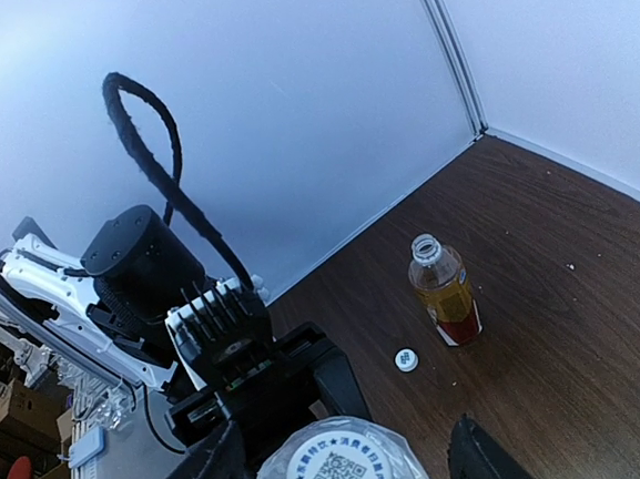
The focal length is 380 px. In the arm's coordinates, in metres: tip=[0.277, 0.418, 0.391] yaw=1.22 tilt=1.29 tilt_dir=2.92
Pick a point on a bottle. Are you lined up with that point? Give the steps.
Bottle: at (439, 279)
Spot straight below the gripper: (346, 443)
Gap right in the picture ~ 0.010 m
Gap up in the picture ~ 0.239 m
Picture right, in the arm's axes = (cos(yaw), sin(yaw)) = (cos(1.22), sin(1.22)) = (0.344, 0.939)
Picture up, in the arm's axes = (-sin(yaw), cos(yaw)) = (-0.939, 0.344)
Move = gap right * picture right + gap up * picture up = 0.010 * (0.344, 0.939) + 0.239 * (-0.939, 0.344) = (-0.221, 0.092) m
Goal = tip + move = (0.277, 0.418) + (-0.221, 0.092) = (0.056, 0.510) m
Distance to move = sqrt((-0.221)**2 + 0.092**2) = 0.239 m
Lined up (within 0.02 m)? 0.239 >= 0.02, so no
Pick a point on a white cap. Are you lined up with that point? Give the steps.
White cap: at (407, 360)
Spot straight below the gripper: (346, 443)
Gap right in the picture ~ -0.076 m, after correcting for the viewing angle (in raw pixels, the point is right of the landing spot)
Gap up in the picture ~ 0.234 m
Picture right, in the arm's axes = (cos(yaw), sin(yaw)) = (cos(1.22), sin(1.22)) = (0.344, 0.939)
Picture up, in the arm's axes = (-sin(yaw), cos(yaw)) = (-0.939, 0.344)
Move = gap right * picture right + gap up * picture up = -0.076 * (0.344, 0.939) + 0.234 * (-0.939, 0.344) = (-0.246, 0.009) m
Goal = tip + move = (0.277, 0.418) + (-0.246, 0.009) = (0.031, 0.427) m
Distance to move = sqrt((-0.246)**2 + 0.009**2) = 0.246 m
Lined up (within 0.02 m)? 0.246 >= 0.02, so no
